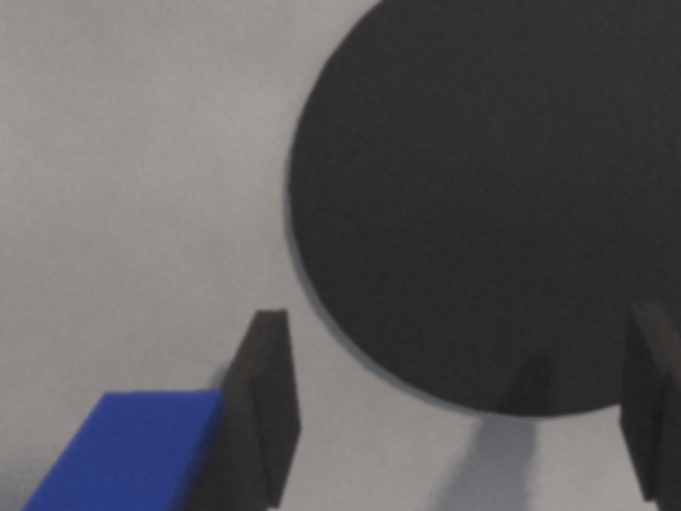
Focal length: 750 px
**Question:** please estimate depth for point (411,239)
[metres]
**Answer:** ~0.129 metres

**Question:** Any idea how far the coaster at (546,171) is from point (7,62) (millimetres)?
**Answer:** ~89 millimetres

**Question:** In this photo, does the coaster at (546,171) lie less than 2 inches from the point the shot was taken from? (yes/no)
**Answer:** no

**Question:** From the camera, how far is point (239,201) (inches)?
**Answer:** ~5.3 inches

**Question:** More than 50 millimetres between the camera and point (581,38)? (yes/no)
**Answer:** yes

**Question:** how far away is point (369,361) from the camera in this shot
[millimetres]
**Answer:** ~146 millimetres

